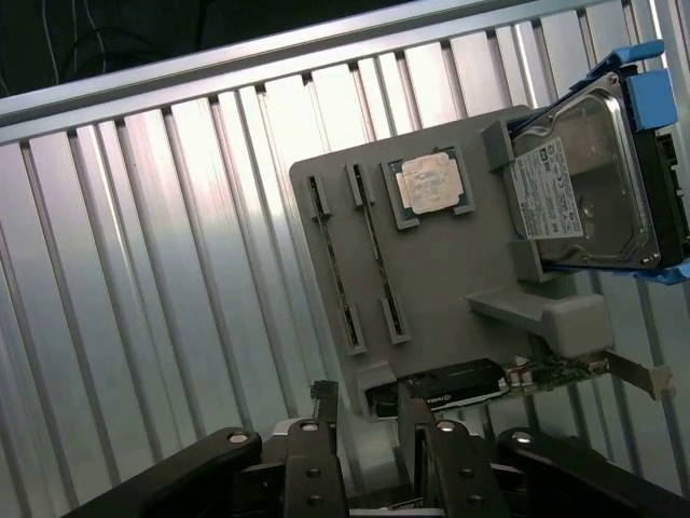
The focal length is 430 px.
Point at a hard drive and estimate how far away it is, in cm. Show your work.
Position in the image: (607, 210)
Edges: (576, 93), (607, 267)
Size in pixels = √((607 − 576)² + (267 − 93)²) = 177 px
Real size ≈ 10.0 cm
Depth = focal length × real size / size in pixels = 430 × 10.0 / 177 = 24.3 cm
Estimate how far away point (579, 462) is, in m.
0.09
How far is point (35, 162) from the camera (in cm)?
34.8
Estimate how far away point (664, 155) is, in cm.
20.4
